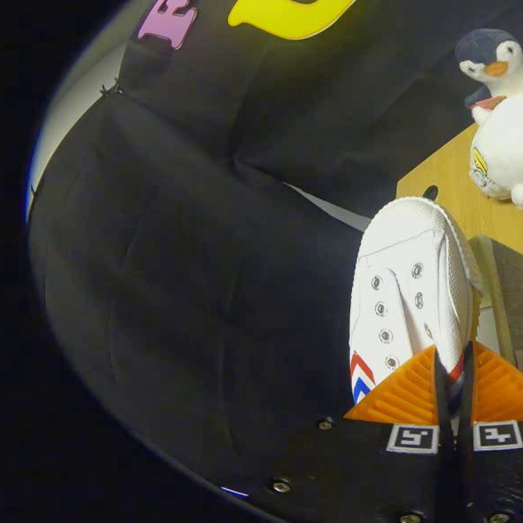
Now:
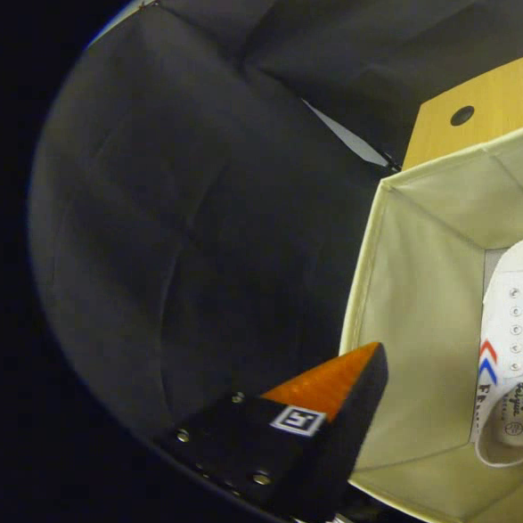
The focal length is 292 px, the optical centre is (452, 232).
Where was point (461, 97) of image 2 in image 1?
[427, 175]
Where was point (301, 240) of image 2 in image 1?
[325, 311]
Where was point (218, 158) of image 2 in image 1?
[238, 252]
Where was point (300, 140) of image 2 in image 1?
[304, 225]
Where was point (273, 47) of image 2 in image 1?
[257, 145]
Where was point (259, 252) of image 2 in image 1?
[292, 326]
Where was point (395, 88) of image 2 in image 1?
[373, 170]
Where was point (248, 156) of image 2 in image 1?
[263, 247]
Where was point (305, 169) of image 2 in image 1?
[314, 251]
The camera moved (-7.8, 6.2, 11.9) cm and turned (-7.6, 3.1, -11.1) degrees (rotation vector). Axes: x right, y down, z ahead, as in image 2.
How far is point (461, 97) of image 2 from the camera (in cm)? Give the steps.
Same point in image 1: (427, 175)
Lens distortion: too large to triangulate
Depth by eye ≈ 57.1 cm
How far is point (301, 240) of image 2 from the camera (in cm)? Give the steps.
Same point in image 1: (325, 311)
Lens distortion: too large to triangulate
Depth by eye ≈ 66.8 cm
